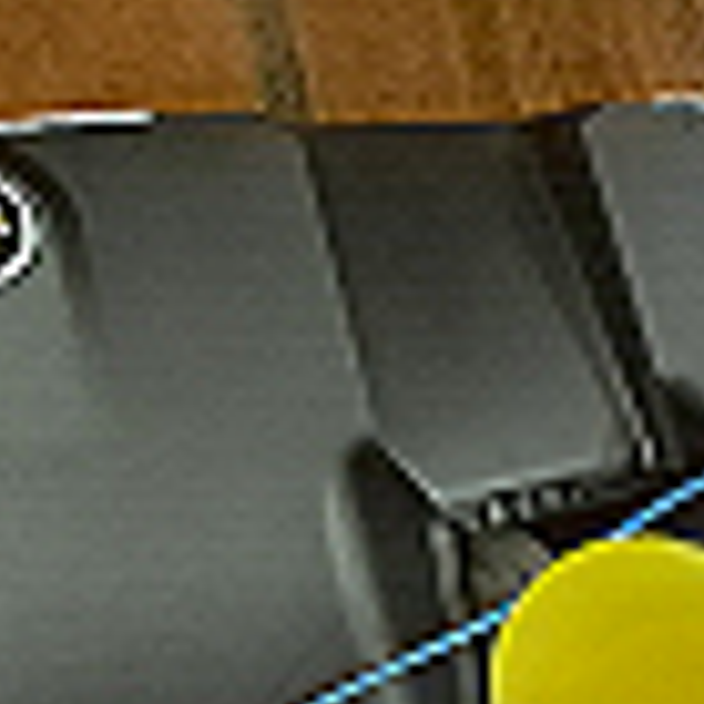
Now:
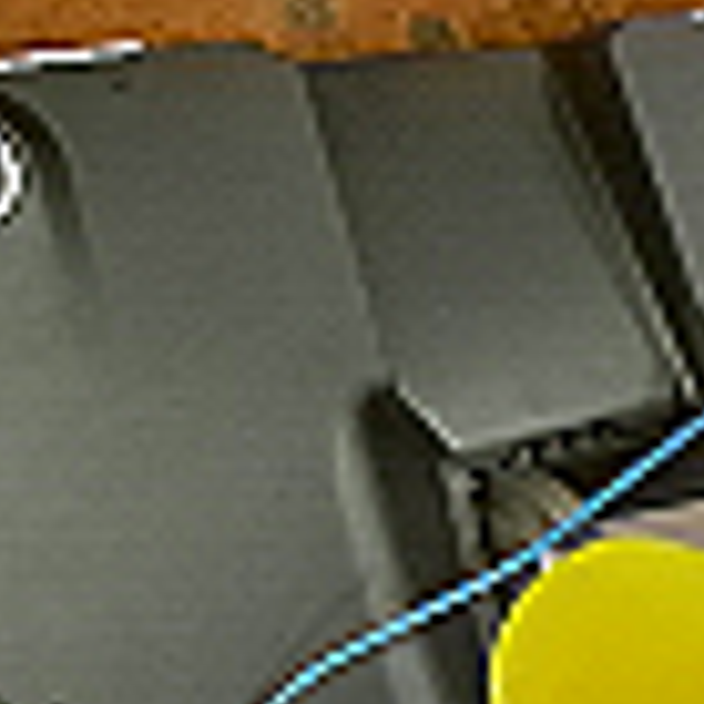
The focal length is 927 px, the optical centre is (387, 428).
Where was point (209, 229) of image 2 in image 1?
[213, 287]
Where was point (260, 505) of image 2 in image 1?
[255, 552]
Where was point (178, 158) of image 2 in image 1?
[186, 218]
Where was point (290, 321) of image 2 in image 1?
[287, 377]
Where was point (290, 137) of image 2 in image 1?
[291, 203]
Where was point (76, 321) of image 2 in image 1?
[86, 371]
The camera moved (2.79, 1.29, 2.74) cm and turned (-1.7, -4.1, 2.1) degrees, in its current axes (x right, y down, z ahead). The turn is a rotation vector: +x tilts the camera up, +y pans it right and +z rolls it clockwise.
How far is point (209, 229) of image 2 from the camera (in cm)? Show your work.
Match in image 1: (213, 287)
Lens distortion: small
Without the rotation = (213, 287) rotated by (1.7, 4.1, -2.1) degrees = (275, 266)
Parallax in x = 275 - 209 = 66 px
Pixels from centre = 275 - 387 = -112 px
Depth = (focal length × move right - pixels from centre × move ahead) / parallax = (927 × 2.79 - (-112) × 2.74) / 66 = (2586.33 - (-306.88)) / 66 = 2893.21 / 66 = 43.8 cm
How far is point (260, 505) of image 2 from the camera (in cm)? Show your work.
Match in image 1: (255, 552)
Lens distortion: small
Without the rotation = (255, 552) rotated by (1.7, 4.1, -2.1) degrees = (327, 527)
Parallax in x = 327 - 260 = 67 px
Pixels from centre = 327 - 387 = -60 px
Depth = (focal length × move right - pixels from centre × move ahead) / parallax = (927 × 2.79 - (-60) × 2.74) / 67 = (2586.33 - (-164.4)) / 67 = 2750.73 / 67 = 41.1 cm
